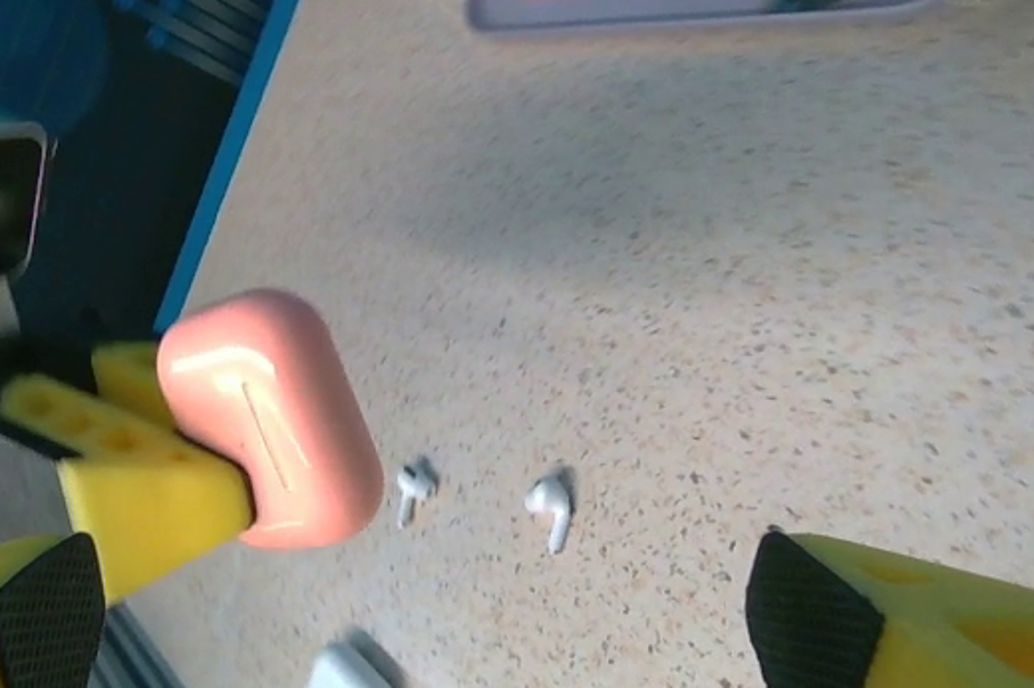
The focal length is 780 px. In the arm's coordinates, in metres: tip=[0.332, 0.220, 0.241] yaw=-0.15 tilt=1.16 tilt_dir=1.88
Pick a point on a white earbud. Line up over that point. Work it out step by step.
White earbud: at (547, 496)
Going straight down, the gripper lands at: (966, 650)
Error right in the picture ≈ -0.140 m
Error up in the picture ≈ 0.069 m
Picture right, in the arm's axes = (cos(yaw), sin(yaw)) = (cos(-0.15), sin(-0.15)) = (0.989, -0.149)
Picture up, in the arm's axes = (-sin(yaw), cos(yaw)) = (0.149, 0.989)
Move = error right × picture right + error up × picture up = -0.140 × (0.989, -0.149) + 0.069 × (0.149, 0.989) = (-0.128, 0.089) m
New position = tip + move = (0.332, 0.220) + (-0.128, 0.089) = (0.204, 0.309) m
Length of the move = √((-0.128)² + 0.089²) = 0.156 m
Lined up before the move (within 0.02 m)? 0.156 ≥ 0.02, so no
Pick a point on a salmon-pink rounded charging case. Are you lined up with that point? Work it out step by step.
Salmon-pink rounded charging case: at (255, 386)
Going straight down, the gripper lands at: (966, 650)
Error right in the picture ≈ -0.062 m
Error up in the picture ≈ 0.045 m
Picture right, in the arm's axes = (cos(yaw), sin(yaw)) = (cos(-0.15), sin(-0.15)) = (0.989, -0.149)
Picture up, in the arm's axes = (-sin(yaw), cos(yaw)) = (0.149, 0.989)
Move = error right × picture right + error up × picture up = -0.062 × (0.989, -0.149) + 0.045 × (0.149, 0.989) = (-0.055, 0.054) m
New position = tip + move = (0.332, 0.220) + (-0.055, 0.054) = (0.277, 0.274) m
Length of the move = √((-0.055)² + 0.054²) = 0.077 m
Lined up (within 0.02 m)? 0.077 ≥ 0.02, so no
